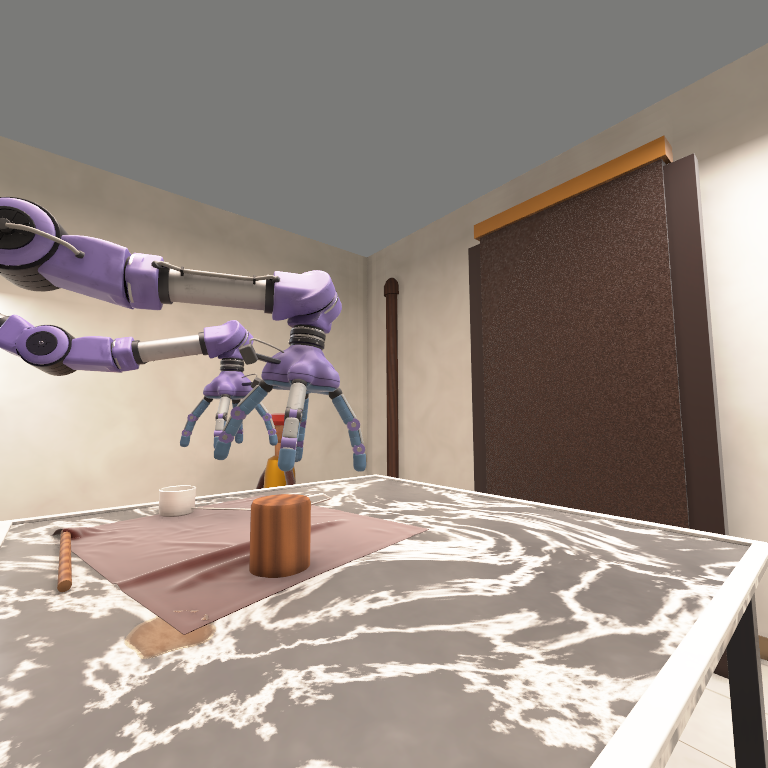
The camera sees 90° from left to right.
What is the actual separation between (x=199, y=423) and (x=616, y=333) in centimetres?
263.9

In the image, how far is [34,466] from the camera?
2.168 metres

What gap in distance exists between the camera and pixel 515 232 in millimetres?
2242

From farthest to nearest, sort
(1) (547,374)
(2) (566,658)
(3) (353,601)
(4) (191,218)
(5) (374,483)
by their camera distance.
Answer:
1. (4) (191,218)
2. (1) (547,374)
3. (5) (374,483)
4. (3) (353,601)
5. (2) (566,658)

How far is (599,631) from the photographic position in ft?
1.414

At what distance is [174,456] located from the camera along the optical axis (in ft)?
8.599

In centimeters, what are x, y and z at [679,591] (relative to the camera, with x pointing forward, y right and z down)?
(52.9, 40.8, 28.6)

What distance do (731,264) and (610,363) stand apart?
65.7 centimetres

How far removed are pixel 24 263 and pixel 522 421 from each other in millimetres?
2095

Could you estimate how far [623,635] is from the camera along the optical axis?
1.387 ft

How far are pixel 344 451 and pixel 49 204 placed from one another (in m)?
2.652

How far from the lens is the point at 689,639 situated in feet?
1.315

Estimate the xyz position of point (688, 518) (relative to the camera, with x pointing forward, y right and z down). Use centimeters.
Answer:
(156.1, 124.2, 54.8)

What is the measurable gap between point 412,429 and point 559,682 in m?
2.868

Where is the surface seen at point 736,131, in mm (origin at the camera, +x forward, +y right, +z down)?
(1721, 1584, -1135)

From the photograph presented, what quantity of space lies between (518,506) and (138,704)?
91.8 centimetres

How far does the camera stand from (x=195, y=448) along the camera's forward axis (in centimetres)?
270.9

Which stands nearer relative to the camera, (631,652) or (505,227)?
(631,652)

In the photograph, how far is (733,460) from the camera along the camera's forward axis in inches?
65.77

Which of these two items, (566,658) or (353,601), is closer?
(566,658)

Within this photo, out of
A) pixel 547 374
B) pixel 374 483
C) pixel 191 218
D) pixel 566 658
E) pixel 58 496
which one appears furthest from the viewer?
pixel 191 218

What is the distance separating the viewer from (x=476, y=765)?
26.6 centimetres

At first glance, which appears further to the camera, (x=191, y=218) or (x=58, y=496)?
(x=191, y=218)
